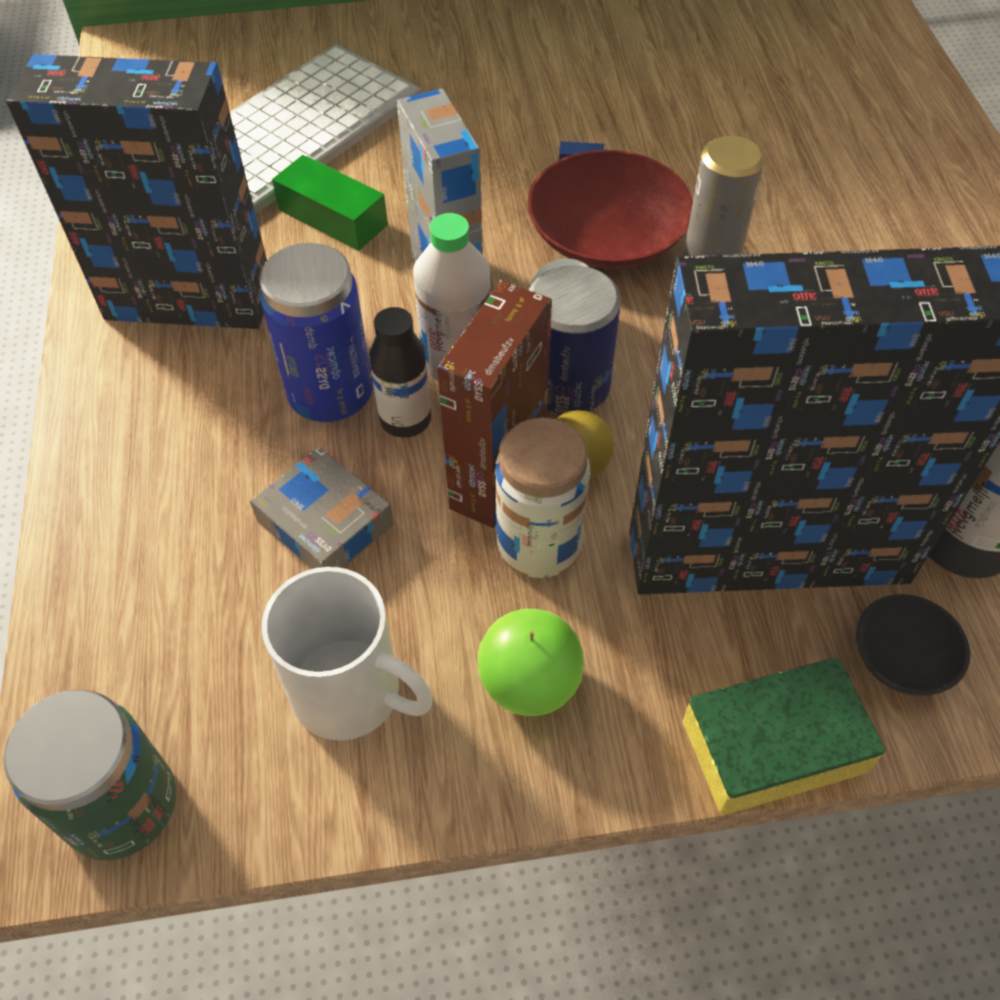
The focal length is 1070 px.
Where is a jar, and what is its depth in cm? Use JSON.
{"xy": [317, 331], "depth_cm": 81.4}
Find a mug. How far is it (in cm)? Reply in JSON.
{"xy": [332, 638], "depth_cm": 78.3}
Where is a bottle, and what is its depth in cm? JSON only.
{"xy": [448, 287], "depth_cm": 84.3}
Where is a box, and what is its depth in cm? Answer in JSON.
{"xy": [492, 392], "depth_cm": 71.3}
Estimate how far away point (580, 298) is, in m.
0.839
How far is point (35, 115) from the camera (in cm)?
79.7
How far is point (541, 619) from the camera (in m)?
0.730
